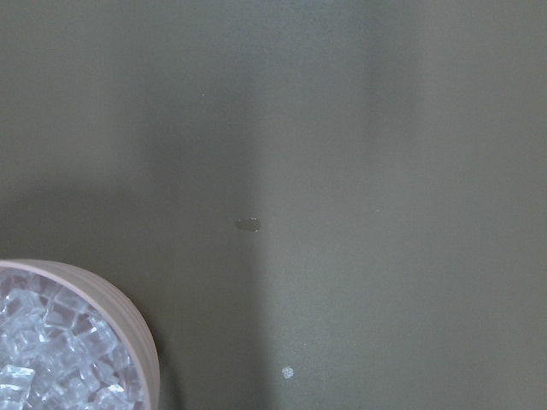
The spot at 368,73 appears at a camera distance of 32.4 cm.
The distance between the lens and the spot at 65,93 is 34.1 cm.
The depth of the spot at 379,84 is 32.4 cm.
